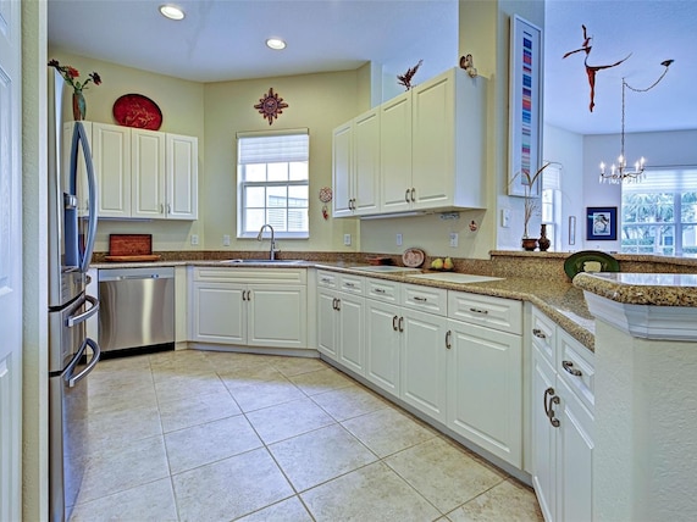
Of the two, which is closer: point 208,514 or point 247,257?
point 208,514

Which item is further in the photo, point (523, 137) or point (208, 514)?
point (523, 137)

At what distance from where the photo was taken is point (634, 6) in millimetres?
2933

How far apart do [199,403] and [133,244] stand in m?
2.14

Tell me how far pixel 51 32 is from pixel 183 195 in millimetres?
1666

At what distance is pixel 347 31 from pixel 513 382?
3052 mm

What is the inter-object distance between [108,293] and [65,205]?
2.19 m

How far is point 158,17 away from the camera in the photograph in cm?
316

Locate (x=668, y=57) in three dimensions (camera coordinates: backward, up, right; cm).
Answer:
(-371, 196, 308)

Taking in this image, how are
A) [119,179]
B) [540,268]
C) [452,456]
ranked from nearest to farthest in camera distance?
[452,456] → [540,268] → [119,179]

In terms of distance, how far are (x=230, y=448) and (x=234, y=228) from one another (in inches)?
108

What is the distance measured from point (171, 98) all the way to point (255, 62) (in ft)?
3.39

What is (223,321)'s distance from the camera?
3705 millimetres

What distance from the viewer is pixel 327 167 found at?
413cm

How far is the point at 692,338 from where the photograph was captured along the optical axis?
515 mm

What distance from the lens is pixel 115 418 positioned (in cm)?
234

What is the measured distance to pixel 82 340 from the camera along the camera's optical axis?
69.3 inches

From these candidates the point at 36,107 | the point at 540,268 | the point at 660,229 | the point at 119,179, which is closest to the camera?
the point at 36,107

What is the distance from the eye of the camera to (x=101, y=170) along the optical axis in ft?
11.8

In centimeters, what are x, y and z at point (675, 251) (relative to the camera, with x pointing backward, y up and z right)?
(-621, 15, 528)

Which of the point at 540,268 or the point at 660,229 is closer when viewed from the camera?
the point at 540,268

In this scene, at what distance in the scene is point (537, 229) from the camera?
2848 mm

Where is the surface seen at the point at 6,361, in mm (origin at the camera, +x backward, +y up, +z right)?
(-1081, -273, -925)
